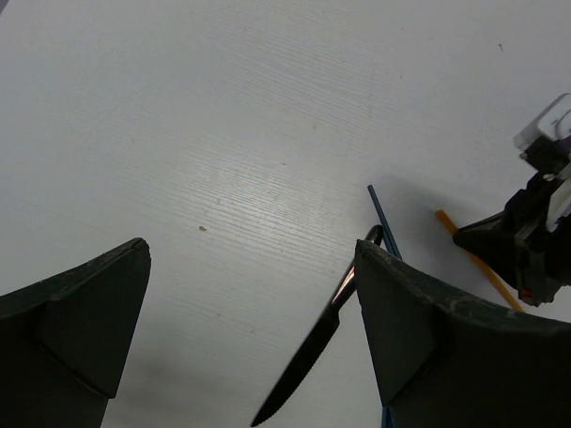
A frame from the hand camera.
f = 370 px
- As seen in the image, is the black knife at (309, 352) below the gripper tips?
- Yes.
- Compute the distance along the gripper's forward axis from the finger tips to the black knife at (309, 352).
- Around 2.8 centimetres to go.
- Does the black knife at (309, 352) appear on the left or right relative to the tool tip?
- Pretty sure it's right.
